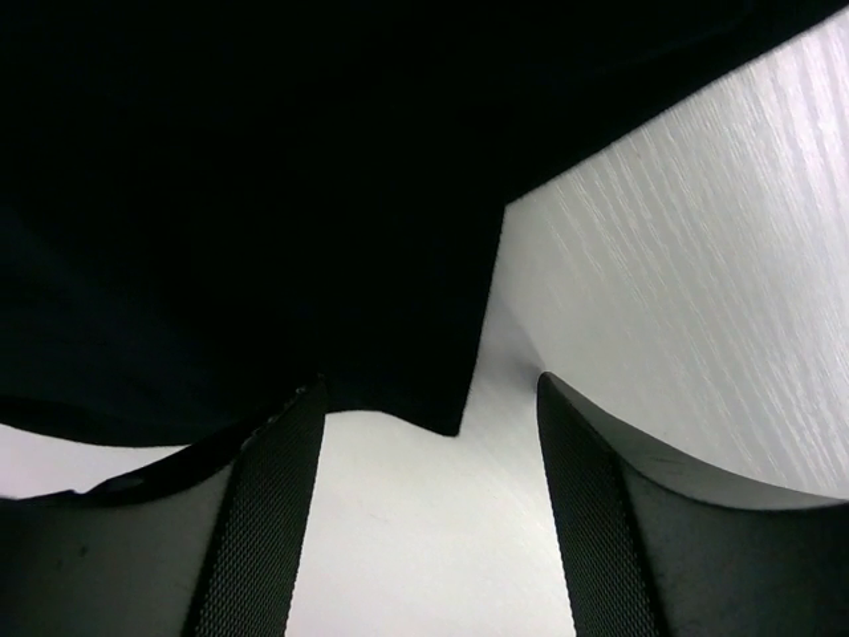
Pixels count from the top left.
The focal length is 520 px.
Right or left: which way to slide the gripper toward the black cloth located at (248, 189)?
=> Left.
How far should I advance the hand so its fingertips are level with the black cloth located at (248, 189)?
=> 0.023 meters.
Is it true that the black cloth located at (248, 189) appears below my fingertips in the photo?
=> No.
